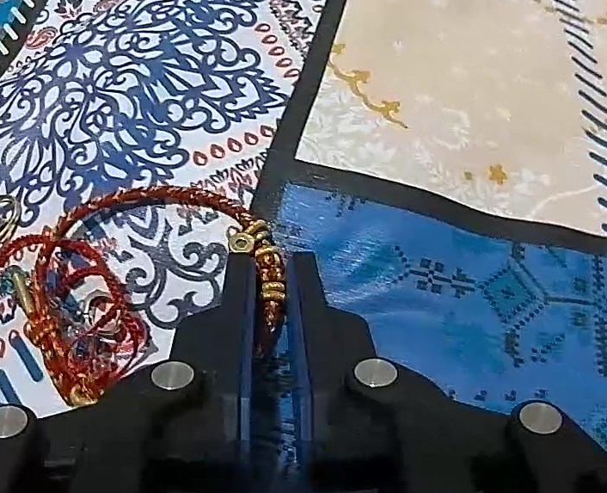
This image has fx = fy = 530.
Tell me how far it is between pixel <597, 333> and pixel <311, 323>. Give it in centimeters.
Answer: Roughly 7.5 centimetres
How far away does pixel <311, 323> sit from the point where this was shot, in centimeters?
Answer: Roughly 9.9 centimetres
How far away does pixel <392, 120> sit from the point where this was shot, in centimeters?
Answer: Roughly 15.1 centimetres
Which of these is closer to the viewer: pixel <597, 333> or pixel <573, 202>?
Answer: Pixel <597, 333>
